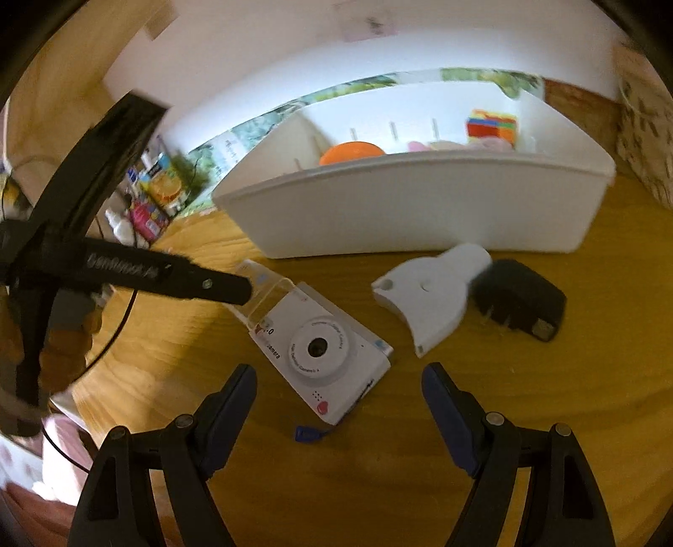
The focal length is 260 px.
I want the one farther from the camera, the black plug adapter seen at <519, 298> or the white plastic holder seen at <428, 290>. the white plastic holder
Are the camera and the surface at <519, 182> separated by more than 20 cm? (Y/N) N
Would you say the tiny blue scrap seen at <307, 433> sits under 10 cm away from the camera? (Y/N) N
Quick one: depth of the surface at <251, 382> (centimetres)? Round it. ~11 cm
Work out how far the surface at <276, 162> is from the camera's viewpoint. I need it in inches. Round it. ~11 in
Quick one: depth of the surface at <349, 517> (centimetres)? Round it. ~11 cm
